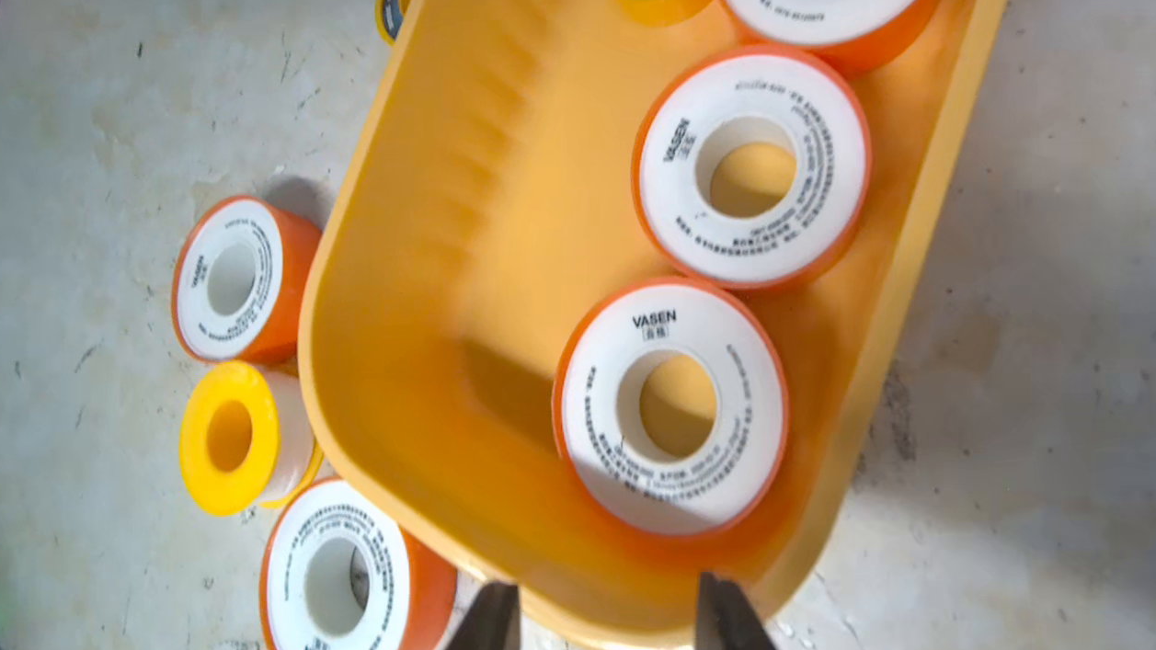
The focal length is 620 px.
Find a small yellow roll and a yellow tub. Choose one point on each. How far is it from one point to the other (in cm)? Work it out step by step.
Small yellow roll: pixel (245, 425), depth: about 26.1 cm
Yellow tub: pixel (484, 233), depth: about 23.8 cm
Difference across the image: about 12.9 cm
Depth difference = 26.1 - 23.8 = 2.3 cm
Straight-line distance = sqrt(difference across the image^2 + depth difference^2) = sqrt(12.9^2 + 2.3^2) = 13.1 cm
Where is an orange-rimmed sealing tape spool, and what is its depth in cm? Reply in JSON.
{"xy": [245, 260], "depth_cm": 27.7}
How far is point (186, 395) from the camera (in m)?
0.307
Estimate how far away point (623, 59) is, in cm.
23.4
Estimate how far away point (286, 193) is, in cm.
30.7
